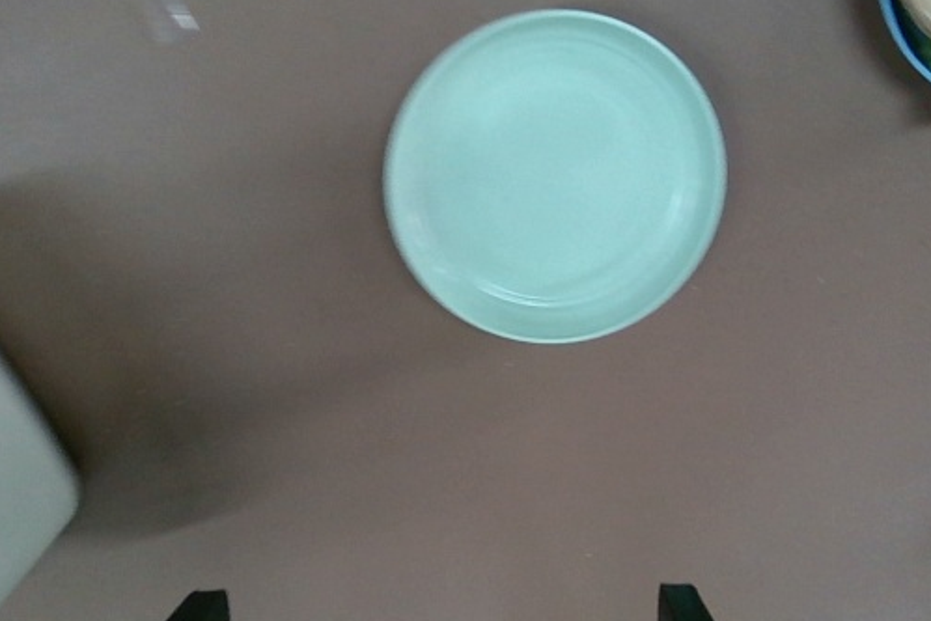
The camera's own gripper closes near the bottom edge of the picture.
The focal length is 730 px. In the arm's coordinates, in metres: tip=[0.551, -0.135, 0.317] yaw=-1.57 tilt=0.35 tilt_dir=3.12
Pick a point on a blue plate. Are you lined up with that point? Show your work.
Blue plate: pixel (902, 23)
Where the gripper would land: (480, 215)
Gap right in the picture ≈ 0.236 m
Gap up in the picture ≈ 0.109 m
Picture right, in the arm's axes = (cos(yaw), sin(yaw)) = (cos(-1.57), sin(-1.57)) = (0.001, -1.000)
Picture up, in the arm's axes = (-sin(yaw), cos(yaw)) = (1.000, 0.001)
Move = gap right × picture right + gap up × picture up = 0.236 × (0.001, -1.000) + 0.109 × (1.000, 0.001) = (0.109, -0.236) m
New position = tip + move = (0.551, -0.135) + (0.109, -0.236) = (0.660, -0.371) m
Length of the move = √(0.109² + (-0.236)²) = 0.260 m
Lined up (within 0.02 m)? 0.260 ≥ 0.02, so no
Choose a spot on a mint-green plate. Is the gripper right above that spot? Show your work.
Mint-green plate: pixel (556, 153)
Where the gripper would land: (480, 215)
Gap right in the picture ≈ 0.047 m
Gap up in the picture ≈ 0.037 m
Picture right, in the arm's axes = (cos(yaw), sin(yaw)) = (cos(-1.57), sin(-1.57)) = (0.001, -1.000)
Picture up, in the arm's axes = (-sin(yaw), cos(yaw)) = (1.000, 0.001)
Move = gap right × picture right + gap up × picture up = 0.047 × (0.001, -1.000) + 0.037 × (1.000, 0.001) = (0.037, -0.047) m
New position = tip + move = (0.551, -0.135) + (0.037, -0.047) = (0.588, -0.182) m
Length of the move = √(0.037² + (-0.047)²) = 0.060 m
Lined up (within 0.02 m)? 0.060 ≥ 0.02, so no
